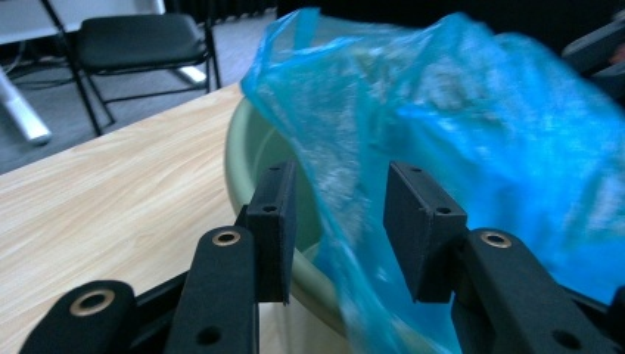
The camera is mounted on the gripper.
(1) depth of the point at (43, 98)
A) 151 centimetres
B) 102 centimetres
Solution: A)
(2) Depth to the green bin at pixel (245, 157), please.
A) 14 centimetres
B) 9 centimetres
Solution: A)
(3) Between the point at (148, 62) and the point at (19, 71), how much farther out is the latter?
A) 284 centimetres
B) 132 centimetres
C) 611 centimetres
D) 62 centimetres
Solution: D)
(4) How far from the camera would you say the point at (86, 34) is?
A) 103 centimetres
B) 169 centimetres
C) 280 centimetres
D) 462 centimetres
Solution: A)
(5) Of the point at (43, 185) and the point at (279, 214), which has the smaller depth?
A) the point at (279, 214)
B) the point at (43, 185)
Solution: A)
